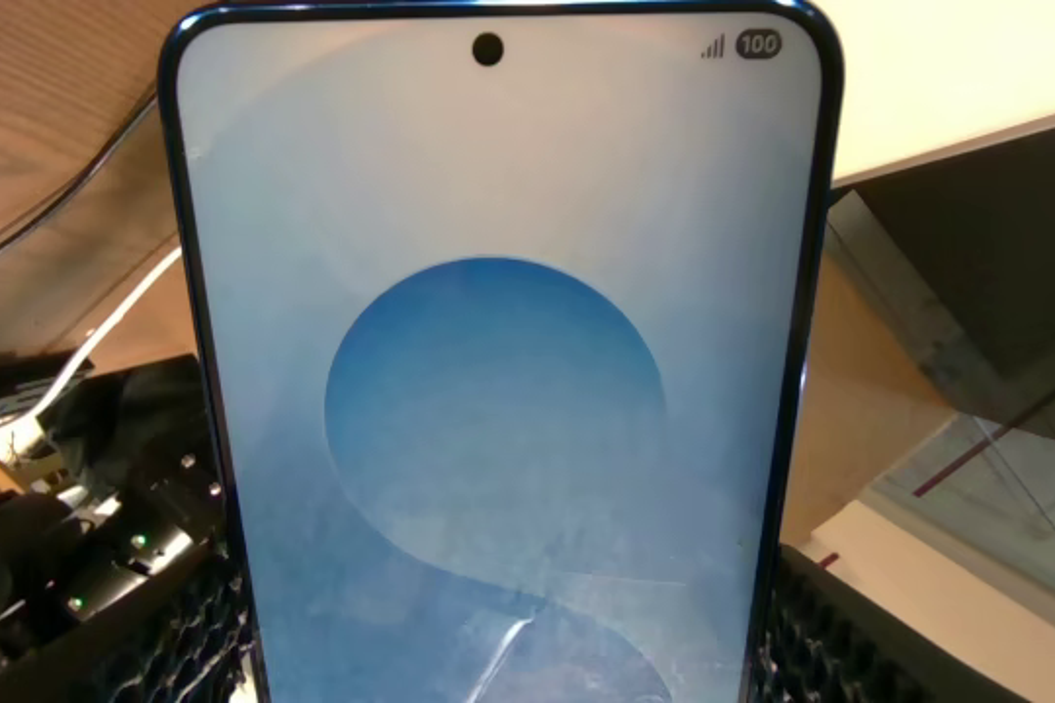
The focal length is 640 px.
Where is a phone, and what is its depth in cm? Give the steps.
Pixel: (501, 188)
Endpoints: (200, 352), (803, 352)
Size in pixels = 803 - 200 = 603 px
Physical size ≈ 7.4 cm
Distance = focal length × physical size / size in pixels = 640 × 7.4 / 603 = 7.9 cm
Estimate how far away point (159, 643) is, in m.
0.07
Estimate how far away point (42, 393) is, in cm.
54.0
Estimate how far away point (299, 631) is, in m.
0.09
